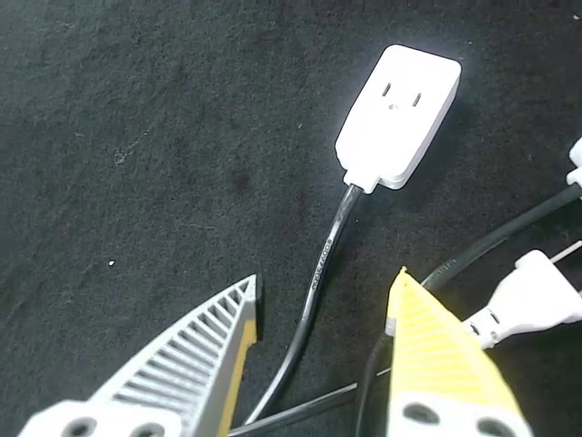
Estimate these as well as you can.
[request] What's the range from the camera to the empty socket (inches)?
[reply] The empty socket sits 5.9 inches from the camera.
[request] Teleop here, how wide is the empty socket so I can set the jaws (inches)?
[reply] To fit around the empty socket, the fingers should spread 1.2 inches.
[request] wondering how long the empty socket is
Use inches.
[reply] The length of the empty socket is about 2.2 inches.
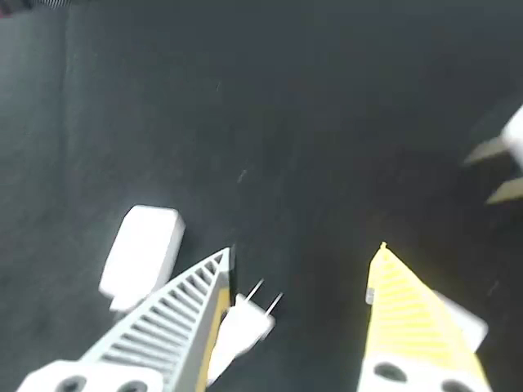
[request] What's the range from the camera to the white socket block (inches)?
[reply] The white socket block sits 8.1 inches from the camera.
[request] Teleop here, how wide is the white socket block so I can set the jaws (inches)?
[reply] To fit around the white socket block, the fingers should spread 1.4 inches.
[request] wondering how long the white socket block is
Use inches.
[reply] The length of the white socket block is about 2.4 inches.
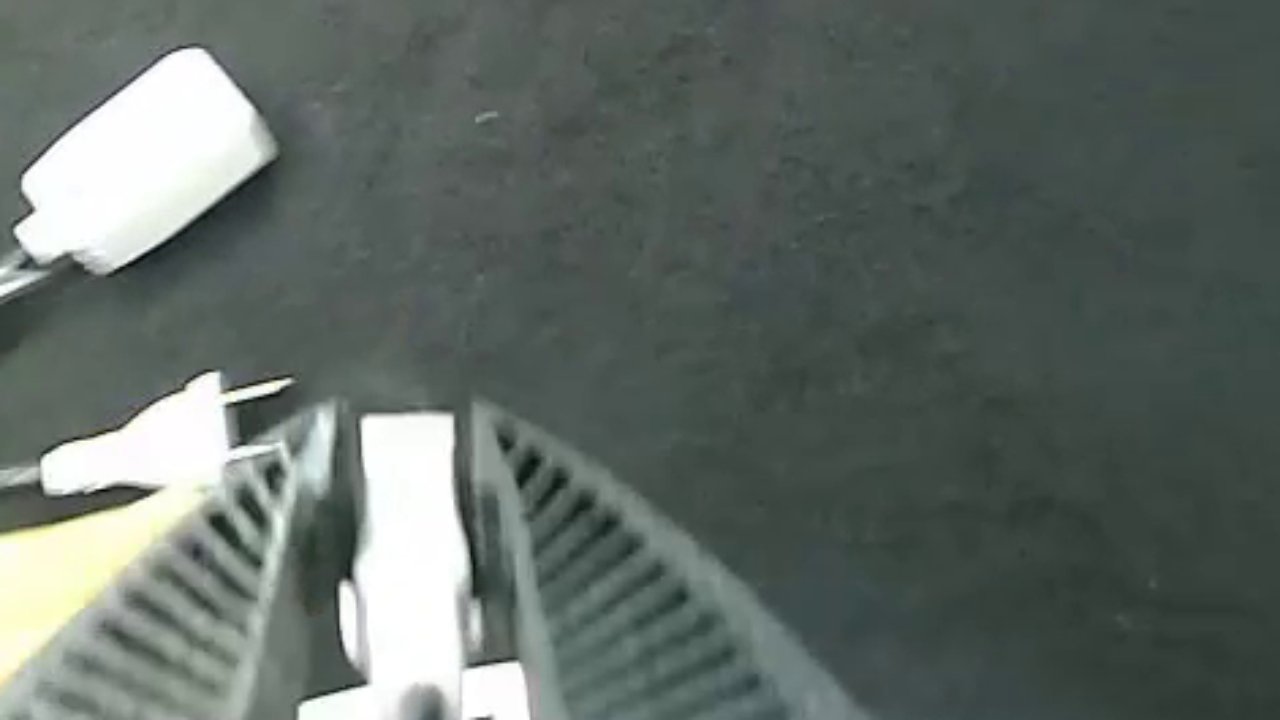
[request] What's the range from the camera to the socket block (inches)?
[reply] The socket block sits 11.4 inches from the camera.
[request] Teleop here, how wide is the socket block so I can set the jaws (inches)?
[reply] To fit around the socket block, the fingers should spread 1.5 inches.
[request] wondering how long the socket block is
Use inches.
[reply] The length of the socket block is about 2.5 inches.
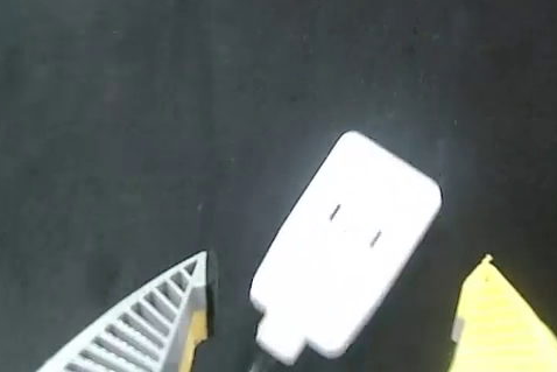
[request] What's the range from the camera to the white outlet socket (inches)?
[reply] The white outlet socket sits 5.3 inches from the camera.
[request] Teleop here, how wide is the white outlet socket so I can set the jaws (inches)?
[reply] To fit around the white outlet socket, the fingers should spread 1.2 inches.
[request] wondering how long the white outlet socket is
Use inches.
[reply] The length of the white outlet socket is about 2.4 inches.
